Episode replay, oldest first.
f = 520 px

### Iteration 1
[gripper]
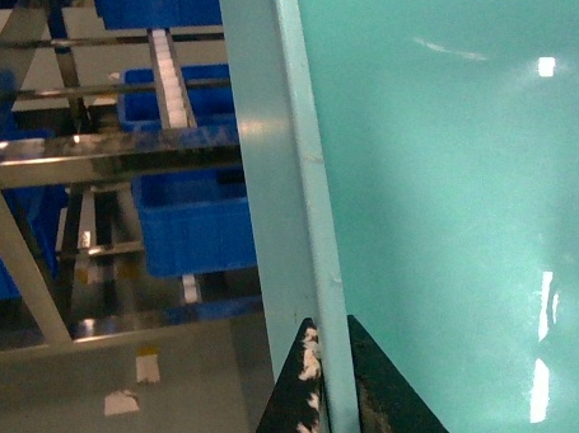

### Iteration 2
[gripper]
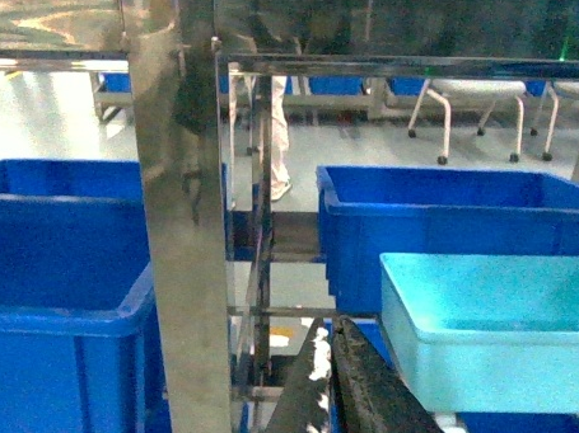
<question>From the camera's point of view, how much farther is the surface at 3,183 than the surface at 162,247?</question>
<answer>74.6 centimetres</answer>
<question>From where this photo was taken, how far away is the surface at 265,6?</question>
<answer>20.1 centimetres</answer>
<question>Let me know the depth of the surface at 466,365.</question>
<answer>52.6 centimetres</answer>
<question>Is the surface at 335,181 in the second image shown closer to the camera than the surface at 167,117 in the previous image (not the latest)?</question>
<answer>no</answer>
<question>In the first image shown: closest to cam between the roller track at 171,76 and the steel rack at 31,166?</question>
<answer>the steel rack</answer>
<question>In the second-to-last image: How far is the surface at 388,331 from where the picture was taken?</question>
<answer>18.9 centimetres</answer>
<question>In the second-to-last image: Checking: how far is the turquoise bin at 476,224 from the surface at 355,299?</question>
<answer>6.2 centimetres</answer>
